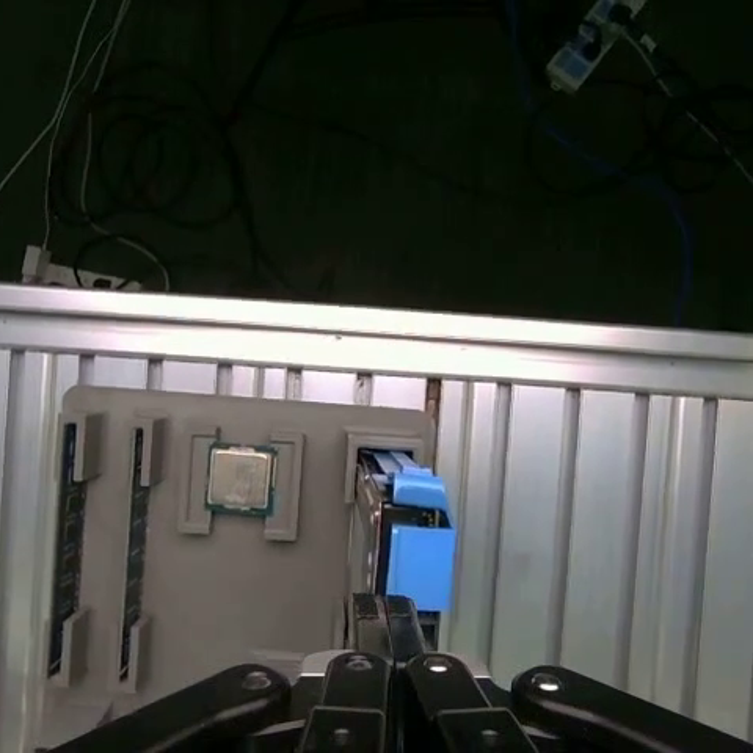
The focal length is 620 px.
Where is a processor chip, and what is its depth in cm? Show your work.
Position in the image: (239, 487)
Edge pixels: (238, 512), (243, 448)
Size in pixels = sqrt((243 - 238)**2 + (512 - 448)**2) = 64 px
True size ~ 3.5 cm
Distance from the camera = focal length * true size / size in pixels = 620 * 3.5 / 64 = 33.9 cm
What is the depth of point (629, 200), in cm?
119.2
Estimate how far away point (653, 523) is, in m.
0.355
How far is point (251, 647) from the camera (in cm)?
34.8
